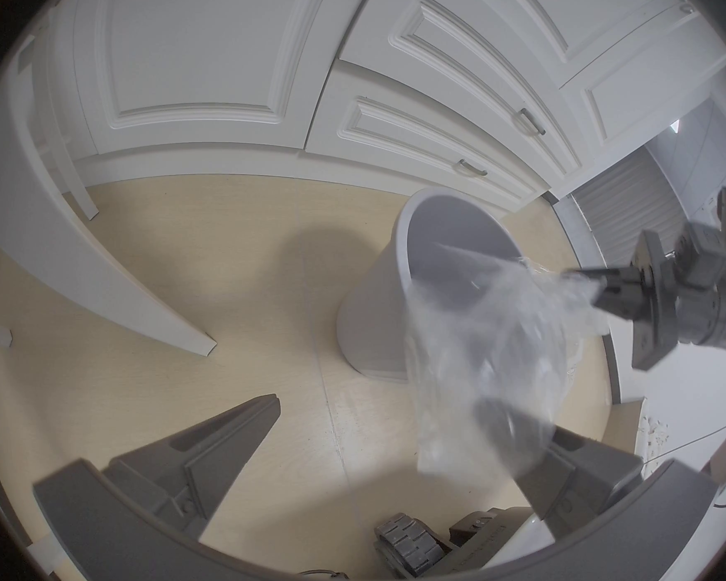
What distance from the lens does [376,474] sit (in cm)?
29.3

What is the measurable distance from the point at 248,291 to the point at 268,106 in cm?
29.7

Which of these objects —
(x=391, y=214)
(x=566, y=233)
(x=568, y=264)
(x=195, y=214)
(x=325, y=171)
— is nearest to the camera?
(x=195, y=214)

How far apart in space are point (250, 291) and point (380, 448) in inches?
13.37

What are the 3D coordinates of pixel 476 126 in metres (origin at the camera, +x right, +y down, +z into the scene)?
(0.227, -0.336, 0.337)

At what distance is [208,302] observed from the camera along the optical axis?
0.962 ft

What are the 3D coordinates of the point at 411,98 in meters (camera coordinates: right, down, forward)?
(0.077, -0.324, 0.283)

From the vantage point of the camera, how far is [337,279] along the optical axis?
39.8 centimetres

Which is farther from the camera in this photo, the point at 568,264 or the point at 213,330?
the point at 568,264

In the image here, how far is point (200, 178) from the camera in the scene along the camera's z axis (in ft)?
1.125

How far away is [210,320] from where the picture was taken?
286 mm

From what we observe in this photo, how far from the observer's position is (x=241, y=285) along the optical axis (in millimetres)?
323

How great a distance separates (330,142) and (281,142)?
88 millimetres

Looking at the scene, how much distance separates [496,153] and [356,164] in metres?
0.343

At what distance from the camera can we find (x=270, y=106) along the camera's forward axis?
261mm

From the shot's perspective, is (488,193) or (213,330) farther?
(488,193)

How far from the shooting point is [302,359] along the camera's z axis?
325 millimetres

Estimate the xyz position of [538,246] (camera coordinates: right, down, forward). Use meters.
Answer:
(0.976, -0.252, 0.968)

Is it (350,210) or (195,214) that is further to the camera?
(350,210)

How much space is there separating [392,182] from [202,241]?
43.8 cm

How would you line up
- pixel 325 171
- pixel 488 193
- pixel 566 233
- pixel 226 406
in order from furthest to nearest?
1. pixel 566 233
2. pixel 488 193
3. pixel 325 171
4. pixel 226 406

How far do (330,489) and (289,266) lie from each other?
14.80 inches

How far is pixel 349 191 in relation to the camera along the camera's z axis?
486mm
